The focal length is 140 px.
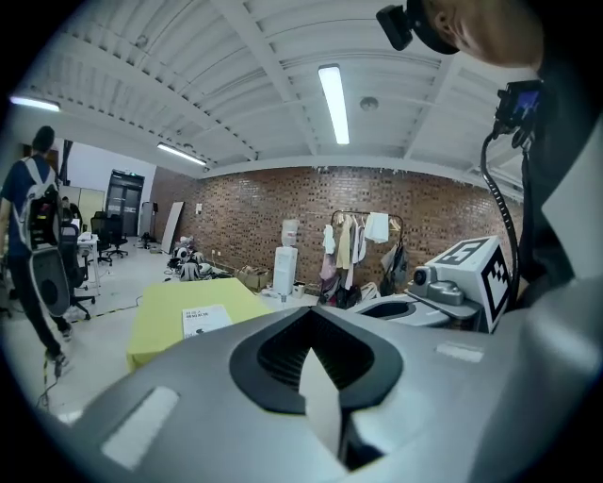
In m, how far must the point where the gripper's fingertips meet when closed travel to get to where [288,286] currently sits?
2.443

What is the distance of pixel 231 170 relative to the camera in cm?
324.3

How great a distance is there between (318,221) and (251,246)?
1.575 meters

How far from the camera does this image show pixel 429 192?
1.959 meters

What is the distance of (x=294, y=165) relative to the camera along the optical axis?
8.875ft

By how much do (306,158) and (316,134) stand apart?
20.42 inches

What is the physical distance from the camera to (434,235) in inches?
76.27

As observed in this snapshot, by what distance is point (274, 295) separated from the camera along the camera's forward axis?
2298 mm

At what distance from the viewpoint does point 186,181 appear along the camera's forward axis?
12.969 ft

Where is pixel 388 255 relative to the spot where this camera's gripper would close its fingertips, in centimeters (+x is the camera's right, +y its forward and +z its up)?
(122.2, 181.8, -19.8)

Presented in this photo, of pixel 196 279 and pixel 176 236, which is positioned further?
pixel 176 236

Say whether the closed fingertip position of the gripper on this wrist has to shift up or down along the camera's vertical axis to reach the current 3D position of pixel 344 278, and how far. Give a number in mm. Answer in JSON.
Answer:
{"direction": "down", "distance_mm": 527}

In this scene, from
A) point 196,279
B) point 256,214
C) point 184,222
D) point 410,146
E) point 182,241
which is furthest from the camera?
point 184,222

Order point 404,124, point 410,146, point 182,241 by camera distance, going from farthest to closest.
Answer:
point 182,241
point 410,146
point 404,124

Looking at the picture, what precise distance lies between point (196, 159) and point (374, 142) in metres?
3.679

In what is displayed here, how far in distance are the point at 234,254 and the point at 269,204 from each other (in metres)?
1.462

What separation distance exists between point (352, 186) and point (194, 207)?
447.2 cm

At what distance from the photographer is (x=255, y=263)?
115.82 inches

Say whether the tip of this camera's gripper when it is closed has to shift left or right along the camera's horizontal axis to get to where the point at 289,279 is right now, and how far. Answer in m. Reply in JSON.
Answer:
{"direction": "left", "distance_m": 0.286}

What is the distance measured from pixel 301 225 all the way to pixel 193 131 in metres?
2.948

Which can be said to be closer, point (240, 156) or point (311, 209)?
point (311, 209)

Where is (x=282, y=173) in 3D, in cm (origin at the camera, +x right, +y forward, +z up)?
(-49.0, 280.2, 136.6)

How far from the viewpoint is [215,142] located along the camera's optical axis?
253.0 cm

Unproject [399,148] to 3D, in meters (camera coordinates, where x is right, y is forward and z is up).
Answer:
(1.720, 2.086, 1.656)

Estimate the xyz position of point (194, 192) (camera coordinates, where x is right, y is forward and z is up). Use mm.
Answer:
(-3524, 3732, 1442)

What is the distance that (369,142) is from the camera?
2175 mm

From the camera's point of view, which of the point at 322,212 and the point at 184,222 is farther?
the point at 184,222
